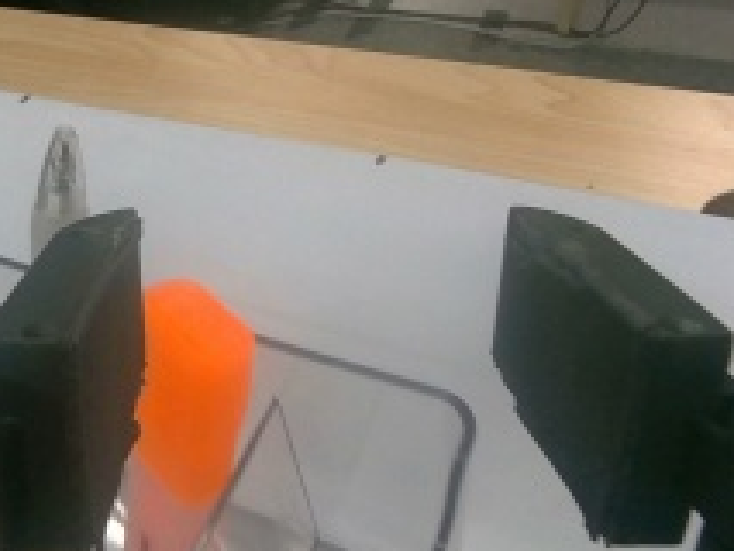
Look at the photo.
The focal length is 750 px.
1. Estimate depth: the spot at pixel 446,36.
158.5 cm
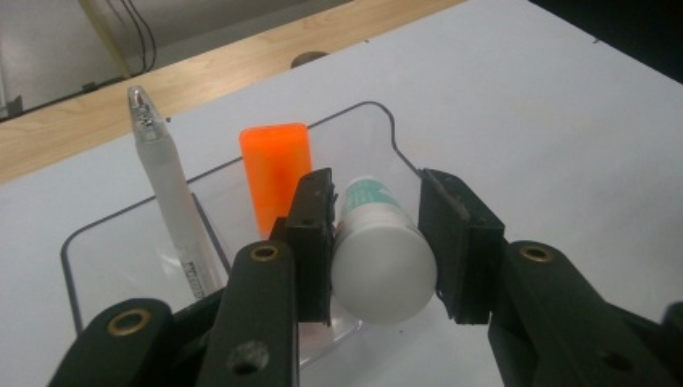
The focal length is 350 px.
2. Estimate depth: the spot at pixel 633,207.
23.9 cm
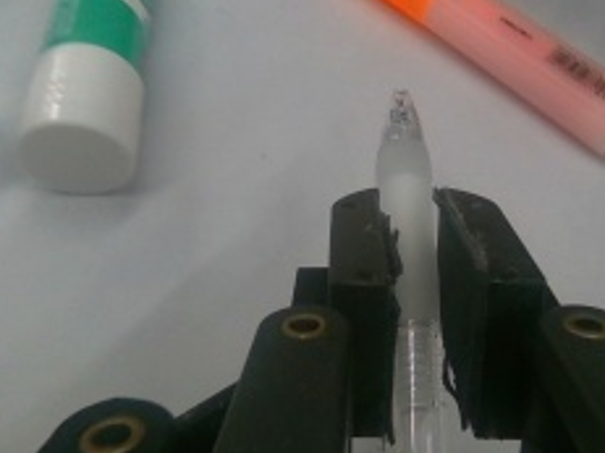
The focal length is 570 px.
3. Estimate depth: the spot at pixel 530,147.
17.1 cm
